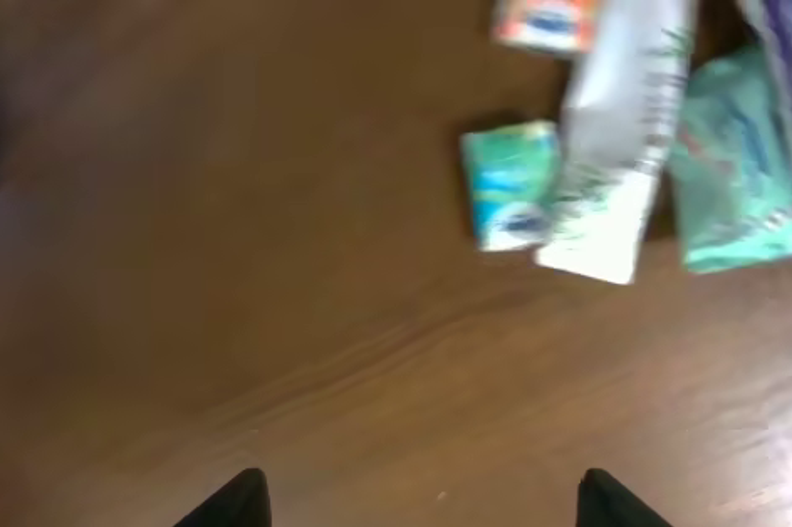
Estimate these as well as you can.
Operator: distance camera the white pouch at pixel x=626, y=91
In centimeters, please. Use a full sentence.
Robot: From where the picture was taken, the white pouch at pixel x=626, y=91 is about 31.9 cm away.
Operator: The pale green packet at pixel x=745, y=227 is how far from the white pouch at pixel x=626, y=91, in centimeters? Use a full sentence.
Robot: The pale green packet at pixel x=745, y=227 lies at a distance from the white pouch at pixel x=626, y=91 of about 10.4 cm.
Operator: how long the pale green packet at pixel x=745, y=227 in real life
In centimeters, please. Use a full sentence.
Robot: The maximum extent of the pale green packet at pixel x=745, y=227 is roughly 11.8 cm.
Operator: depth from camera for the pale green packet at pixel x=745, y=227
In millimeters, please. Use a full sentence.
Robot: The pale green packet at pixel x=745, y=227 has a depth from the camera of 308 mm.
